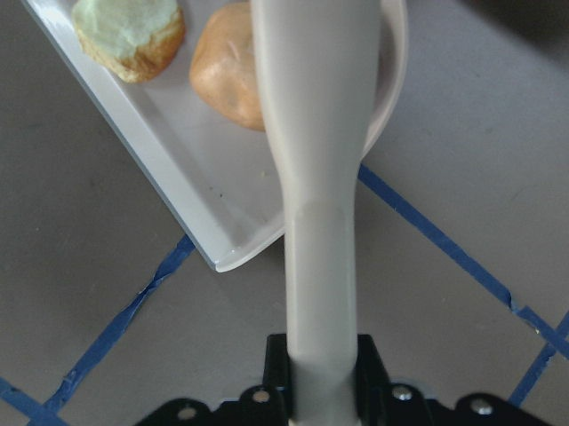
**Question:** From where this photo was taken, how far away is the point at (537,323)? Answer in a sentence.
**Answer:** Its depth is about 28.5 cm.

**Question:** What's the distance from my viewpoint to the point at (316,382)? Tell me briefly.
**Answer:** Roughly 13.4 cm from the viewpoint.

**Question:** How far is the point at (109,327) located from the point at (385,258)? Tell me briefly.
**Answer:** Around 17.6 cm, point to point.

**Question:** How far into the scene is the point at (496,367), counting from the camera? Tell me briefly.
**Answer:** Approximately 28.0 cm.

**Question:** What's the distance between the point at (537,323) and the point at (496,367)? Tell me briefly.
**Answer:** 4.3 cm

